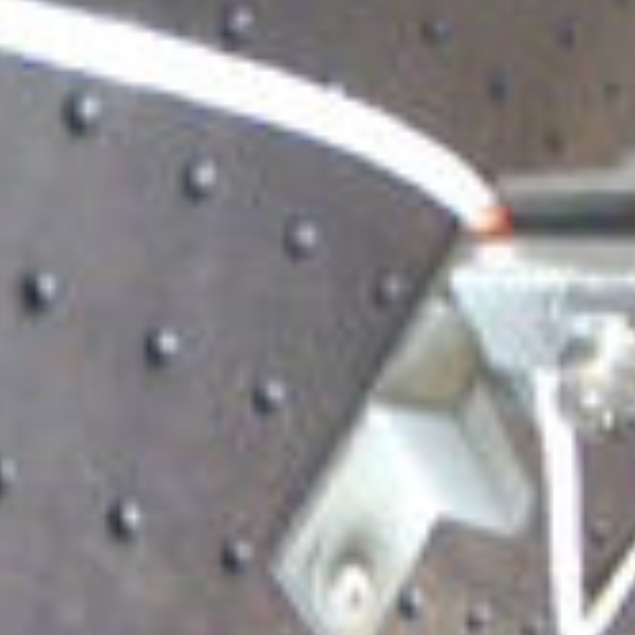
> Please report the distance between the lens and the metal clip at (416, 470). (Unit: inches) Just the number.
7.1
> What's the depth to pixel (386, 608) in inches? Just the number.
7.0
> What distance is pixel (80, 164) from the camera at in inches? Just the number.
5.4
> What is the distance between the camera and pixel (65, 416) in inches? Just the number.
5.4
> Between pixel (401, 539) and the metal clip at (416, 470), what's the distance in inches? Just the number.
0.5
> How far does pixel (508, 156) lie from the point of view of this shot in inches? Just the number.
8.1
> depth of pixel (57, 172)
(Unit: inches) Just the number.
5.3
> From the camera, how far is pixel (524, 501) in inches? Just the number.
6.6
